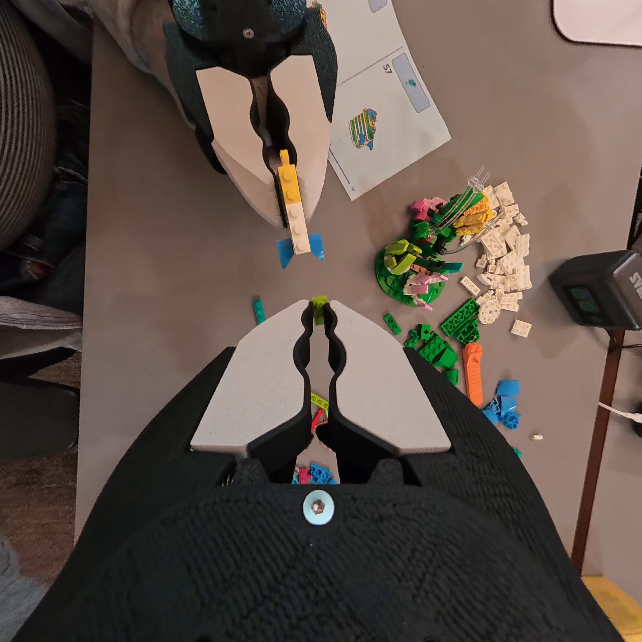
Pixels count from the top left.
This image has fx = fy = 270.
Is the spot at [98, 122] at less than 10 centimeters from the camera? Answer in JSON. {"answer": false}
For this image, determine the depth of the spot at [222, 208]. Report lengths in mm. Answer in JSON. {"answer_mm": 256}
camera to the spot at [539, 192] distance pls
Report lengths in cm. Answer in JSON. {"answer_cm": 30.1}
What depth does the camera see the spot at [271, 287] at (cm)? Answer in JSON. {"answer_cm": 26.9}
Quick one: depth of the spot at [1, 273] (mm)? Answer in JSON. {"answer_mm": 297}
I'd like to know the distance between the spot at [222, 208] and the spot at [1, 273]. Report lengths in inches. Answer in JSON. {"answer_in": 10.5}
